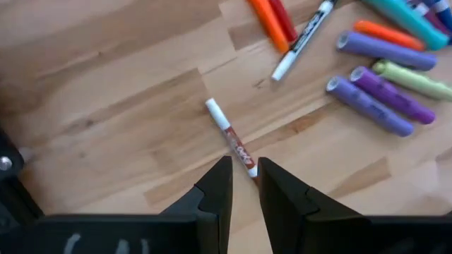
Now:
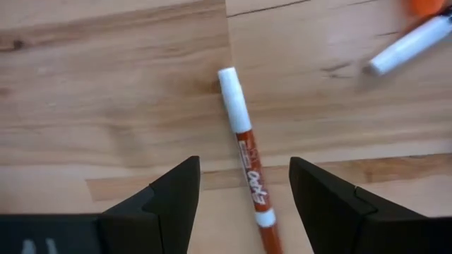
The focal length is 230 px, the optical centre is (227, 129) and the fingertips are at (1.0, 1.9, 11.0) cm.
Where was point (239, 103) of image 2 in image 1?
[220, 114]
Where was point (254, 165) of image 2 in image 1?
[239, 144]
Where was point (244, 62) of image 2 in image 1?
[216, 93]
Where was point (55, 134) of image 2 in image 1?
[118, 171]
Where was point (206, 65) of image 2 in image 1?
[197, 101]
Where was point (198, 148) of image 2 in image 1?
[206, 147]
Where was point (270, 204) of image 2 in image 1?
[254, 163]
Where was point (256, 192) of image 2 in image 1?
[244, 158]
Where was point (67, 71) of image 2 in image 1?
[120, 129]
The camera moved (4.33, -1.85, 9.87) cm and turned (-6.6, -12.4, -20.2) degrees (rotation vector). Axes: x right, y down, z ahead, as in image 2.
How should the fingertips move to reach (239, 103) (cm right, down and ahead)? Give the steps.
Match in image 1: (220, 114)
Lens distortion: small
Without the rotation = (220, 114) rotated by (6.6, 12.4, 20.2) degrees = (280, 94)
Disparity in x = 280 - 239 = 41 px
Pixels from centre = 280 - 227 = 53 px
Depth = (focal length * move right - pixels from centre * move ahead) / disparity = (230 * 4.33 - 53 * 9.87) / 41 = (995.9 - 523.11) / 41 = 472.79 / 41 = 11.5 cm
Right of the camera = (x - centre x) * depth / focal length = (239 - 227) * 11.5 / 230 = 0.6 cm
Down from the camera = (y - centre y) * depth / focal length = (103 - 129) * 11.5 / 230 = -1.3 cm
From the fingertips = (right, down, depth) - fingertips = (0.6, -1.3, 11.5) - (1.0, 1.9, 11.0) = (-0.4, -3.2, 0.5) cm
Would closing now pinch that exact spot? no
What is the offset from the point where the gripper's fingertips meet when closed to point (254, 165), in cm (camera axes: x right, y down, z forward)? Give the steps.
Match in image 1: (239, 144)
Lens distortion: small
Without the rotation = (239, 144) rotated by (6.6, 12.4, 20.2) degrees = (288, 130)
Disparity in y = 130 - 165 = -35 px
Pixels from centre = 130 - 129 = 1 px
Depth = (focal length * move down - pixels from centre * move ahead) / disparity = (230 * (-1.85) - 1 * 9.87) / (-35) = (-425.5 - 9.87) / (-35) = -435.37 / (-35) = 12.4 cm
Right of the camera = (x - centre x) * depth / focal length = (254 - 227) * 12.4 / 230 = 1.5 cm
Down from the camera = (y - centre y) * depth / focal length = (165 - 129) * 12.4 / 230 = 1.9 cm
From the fingertips = (right, down, depth) - fingertips = (1.5, 1.9, 12.4) - (1.0, 1.9, 11.0) = (0.5, 0.0, 1.4) cm
Would closing now pinch that exact spot? maybe
